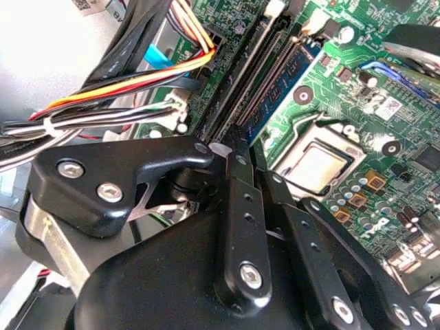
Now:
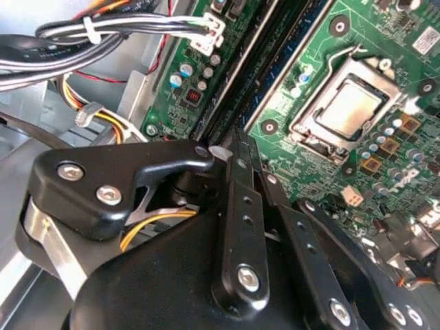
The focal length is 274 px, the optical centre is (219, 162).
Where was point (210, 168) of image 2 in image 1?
on the gripper
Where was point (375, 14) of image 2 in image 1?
[337, 85]
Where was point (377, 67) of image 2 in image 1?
[342, 131]
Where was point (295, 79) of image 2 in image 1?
[264, 141]
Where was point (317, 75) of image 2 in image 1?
[284, 137]
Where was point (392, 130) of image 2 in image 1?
[358, 187]
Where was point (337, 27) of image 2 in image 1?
[301, 96]
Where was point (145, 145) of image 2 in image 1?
on the gripper
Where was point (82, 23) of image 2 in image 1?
[42, 124]
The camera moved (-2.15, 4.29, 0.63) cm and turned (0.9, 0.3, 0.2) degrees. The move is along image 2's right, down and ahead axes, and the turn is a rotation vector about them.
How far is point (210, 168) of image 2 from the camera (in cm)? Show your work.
In image 1: it moves with the camera, so can't triangulate
Estimated depth ≈ 11.7 cm
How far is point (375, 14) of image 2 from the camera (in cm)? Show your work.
In image 1: (337, 85)
Lens distortion: small
Without the rotation = (337, 85) rotated by (-0.9, -0.3, -0.2) degrees = (335, 89)
Disparity in y = 89 - 14 = 75 px
Pixels from centre = 89 - 162 = -73 px
Depth = (focal length · move down - pixels from centre · move ahead) / disparity = (274 · 4.29 - (-73) · 0.63) / 75 = (1175.46 - (-45.99)) / 75 = 1221.45 / 75 = 16.3 cm
